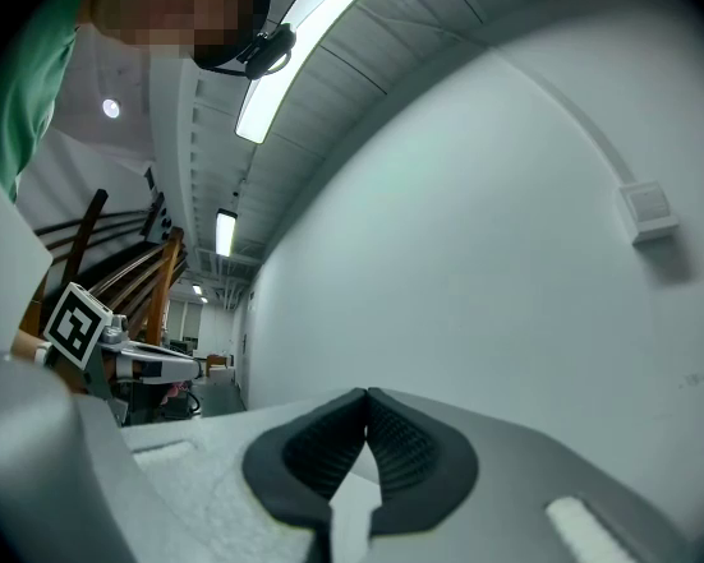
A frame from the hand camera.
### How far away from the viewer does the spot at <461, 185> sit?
16.8 in

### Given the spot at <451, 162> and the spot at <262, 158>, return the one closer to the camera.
The spot at <451, 162>

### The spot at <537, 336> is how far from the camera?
9.2 in

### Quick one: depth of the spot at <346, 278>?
30.8 in

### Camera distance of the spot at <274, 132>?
49.5 in

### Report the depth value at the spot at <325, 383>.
29.5 in

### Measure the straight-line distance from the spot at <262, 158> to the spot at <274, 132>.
12.4 in

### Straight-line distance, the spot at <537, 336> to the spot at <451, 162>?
19.4 in

